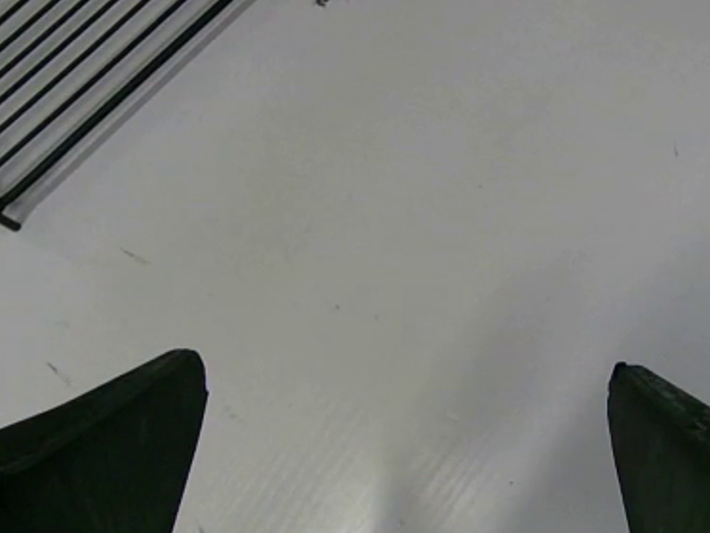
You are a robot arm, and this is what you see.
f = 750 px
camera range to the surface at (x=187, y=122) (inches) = 15
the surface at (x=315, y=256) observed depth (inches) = 14
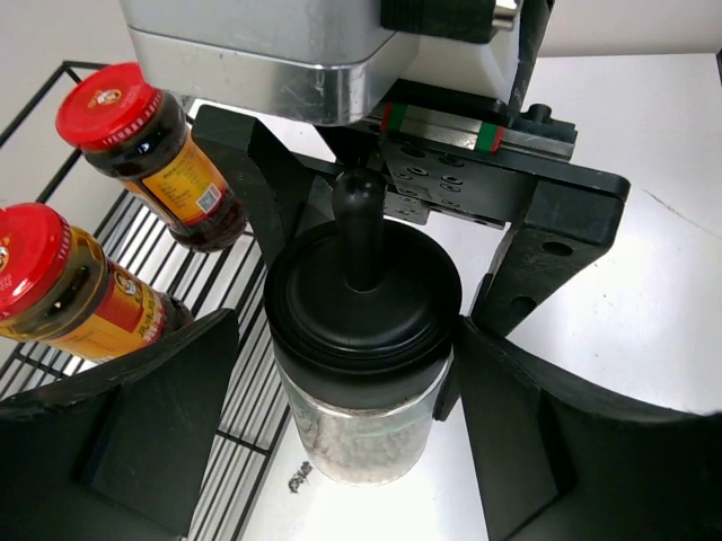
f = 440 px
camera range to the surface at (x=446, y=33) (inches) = 3
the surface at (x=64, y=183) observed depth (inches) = 21
